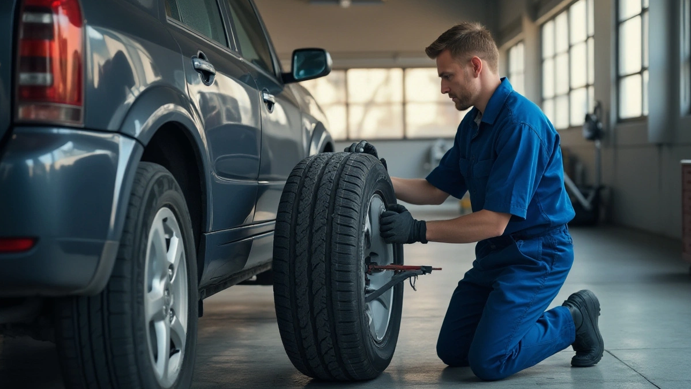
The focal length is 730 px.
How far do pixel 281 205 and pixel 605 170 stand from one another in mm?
8139

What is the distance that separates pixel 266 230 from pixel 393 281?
1.76 ft

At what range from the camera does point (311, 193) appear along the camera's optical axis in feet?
7.69

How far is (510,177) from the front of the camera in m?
2.46

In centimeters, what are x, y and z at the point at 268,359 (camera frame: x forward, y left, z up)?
(285, 30, -64)

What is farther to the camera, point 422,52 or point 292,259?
point 422,52

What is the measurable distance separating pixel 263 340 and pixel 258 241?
0.73 m

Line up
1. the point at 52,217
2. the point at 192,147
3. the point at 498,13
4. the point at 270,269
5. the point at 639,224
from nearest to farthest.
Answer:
the point at 52,217 → the point at 192,147 → the point at 270,269 → the point at 639,224 → the point at 498,13

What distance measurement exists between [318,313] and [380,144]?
50.6 ft

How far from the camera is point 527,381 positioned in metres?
2.49

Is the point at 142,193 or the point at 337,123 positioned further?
the point at 337,123

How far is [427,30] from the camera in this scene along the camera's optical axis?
17.1m

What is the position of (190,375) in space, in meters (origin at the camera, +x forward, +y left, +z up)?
(1.96, 0.41, -0.48)

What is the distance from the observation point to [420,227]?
8.19 feet

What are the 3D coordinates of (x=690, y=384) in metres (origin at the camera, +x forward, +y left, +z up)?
(2.39, -1.12, -0.62)

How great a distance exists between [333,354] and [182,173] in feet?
2.41

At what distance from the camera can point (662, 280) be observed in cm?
475

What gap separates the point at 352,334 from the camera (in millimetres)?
2266

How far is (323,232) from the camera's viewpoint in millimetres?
2258

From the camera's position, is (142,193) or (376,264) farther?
(376,264)

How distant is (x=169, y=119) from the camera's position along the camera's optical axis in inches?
69.0

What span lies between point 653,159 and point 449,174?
571cm

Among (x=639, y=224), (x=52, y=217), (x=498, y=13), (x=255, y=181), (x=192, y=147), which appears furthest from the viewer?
(x=498, y=13)
